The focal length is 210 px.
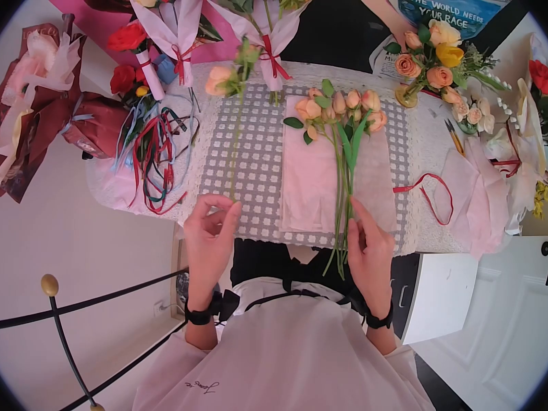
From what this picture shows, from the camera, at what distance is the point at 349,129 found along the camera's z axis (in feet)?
1.158

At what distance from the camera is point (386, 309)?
286 millimetres

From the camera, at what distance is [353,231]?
0.318m

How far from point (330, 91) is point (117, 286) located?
218.4cm

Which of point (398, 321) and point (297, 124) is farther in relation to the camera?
point (398, 321)

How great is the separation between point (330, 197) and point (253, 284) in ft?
1.275

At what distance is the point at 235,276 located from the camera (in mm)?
705

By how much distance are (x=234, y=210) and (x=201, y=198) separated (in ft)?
0.165

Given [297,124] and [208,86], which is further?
[297,124]

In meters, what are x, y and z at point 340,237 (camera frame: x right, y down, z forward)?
(0.117, 0.056, 0.356)

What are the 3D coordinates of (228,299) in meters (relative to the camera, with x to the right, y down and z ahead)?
(-0.077, 0.160, 0.328)

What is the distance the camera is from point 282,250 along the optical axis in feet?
2.564

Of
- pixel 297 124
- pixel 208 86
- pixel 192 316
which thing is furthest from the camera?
pixel 297 124

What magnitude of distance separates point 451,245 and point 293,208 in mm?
370

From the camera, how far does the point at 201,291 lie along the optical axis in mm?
277

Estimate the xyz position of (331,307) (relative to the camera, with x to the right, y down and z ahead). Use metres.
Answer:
(0.147, 0.262, 0.481)

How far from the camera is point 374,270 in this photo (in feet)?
0.898

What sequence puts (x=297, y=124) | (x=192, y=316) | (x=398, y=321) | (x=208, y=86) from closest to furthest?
(x=208, y=86) < (x=192, y=316) < (x=297, y=124) < (x=398, y=321)

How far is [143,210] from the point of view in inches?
15.84

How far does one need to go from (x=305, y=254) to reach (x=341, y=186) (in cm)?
47.6

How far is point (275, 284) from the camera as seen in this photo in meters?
0.590

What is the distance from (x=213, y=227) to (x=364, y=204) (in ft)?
0.849
